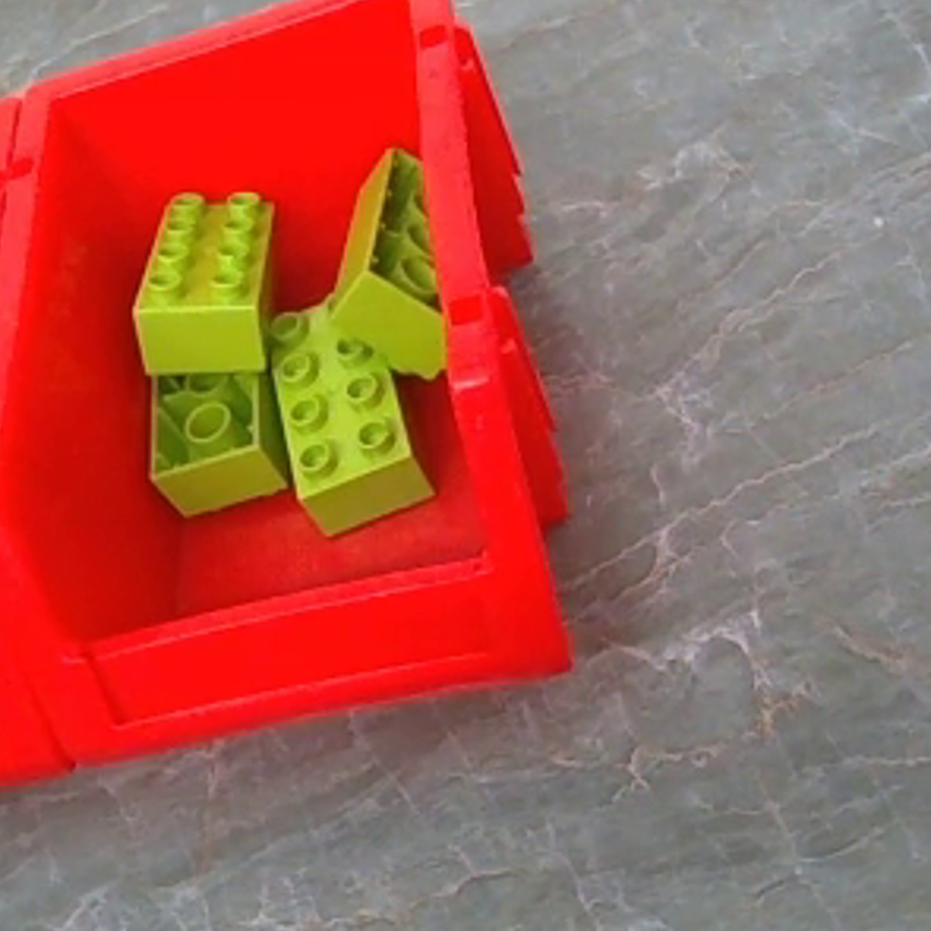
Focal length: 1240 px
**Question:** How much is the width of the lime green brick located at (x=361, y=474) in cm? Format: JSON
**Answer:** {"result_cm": 3.0}

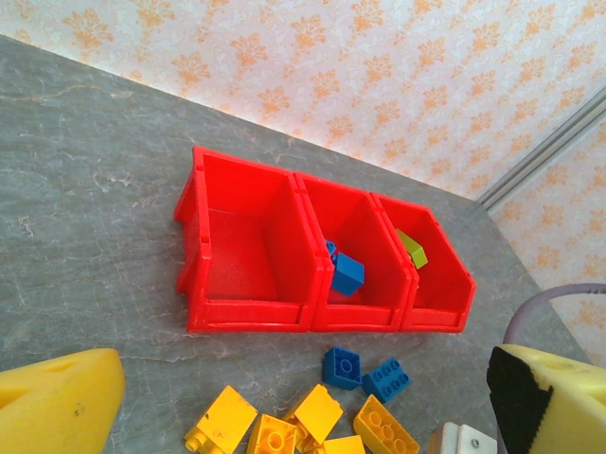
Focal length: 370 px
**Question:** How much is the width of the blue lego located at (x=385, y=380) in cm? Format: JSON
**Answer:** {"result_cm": 3.1}

